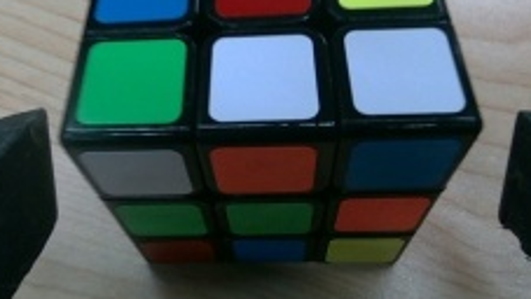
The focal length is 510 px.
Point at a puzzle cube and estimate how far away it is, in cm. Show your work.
Location: (270, 59)
Edges: (76, 70), (464, 70)
Span in pixels = 464 − 76 = 388 px
True span ≈ 5.3 cm
Distance = focal length × true span / span in pixels = 510 × 5.3 / 388 = 7.0 cm
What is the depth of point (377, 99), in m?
0.066
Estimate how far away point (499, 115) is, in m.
0.128
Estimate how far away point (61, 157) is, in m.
0.130
